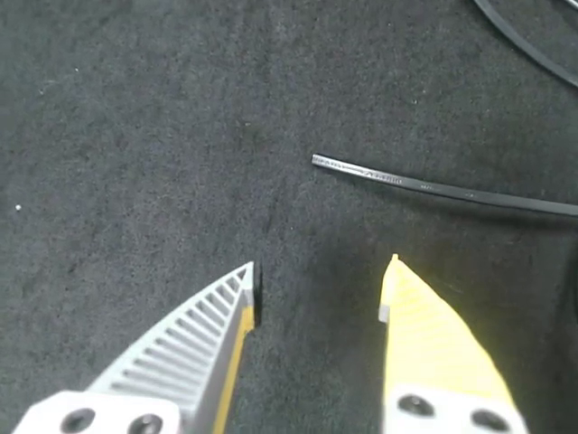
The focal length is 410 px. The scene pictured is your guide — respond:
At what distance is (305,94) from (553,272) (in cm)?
12.8

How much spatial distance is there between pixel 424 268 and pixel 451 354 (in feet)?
0.294

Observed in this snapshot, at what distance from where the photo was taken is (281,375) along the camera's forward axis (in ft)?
0.552

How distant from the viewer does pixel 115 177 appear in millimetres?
174

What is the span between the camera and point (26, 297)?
0.559 feet

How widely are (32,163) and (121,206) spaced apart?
1.66 inches

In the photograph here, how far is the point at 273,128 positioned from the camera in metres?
0.176

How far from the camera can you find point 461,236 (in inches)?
6.82

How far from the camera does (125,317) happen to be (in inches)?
6.67

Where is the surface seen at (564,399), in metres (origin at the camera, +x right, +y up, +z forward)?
(0.118, -0.077, 0.169)

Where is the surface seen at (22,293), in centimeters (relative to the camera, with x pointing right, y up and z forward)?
(-10.6, -3.3, 17.1)

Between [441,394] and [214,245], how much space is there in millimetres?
114

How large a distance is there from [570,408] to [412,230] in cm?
9.8

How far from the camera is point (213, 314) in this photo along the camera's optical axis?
0.341ft

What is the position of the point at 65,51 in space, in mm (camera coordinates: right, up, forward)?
(-92, 70, 179)

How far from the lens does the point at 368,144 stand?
17.6 centimetres

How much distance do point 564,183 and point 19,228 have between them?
23.1cm

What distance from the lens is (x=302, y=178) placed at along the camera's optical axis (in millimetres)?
175
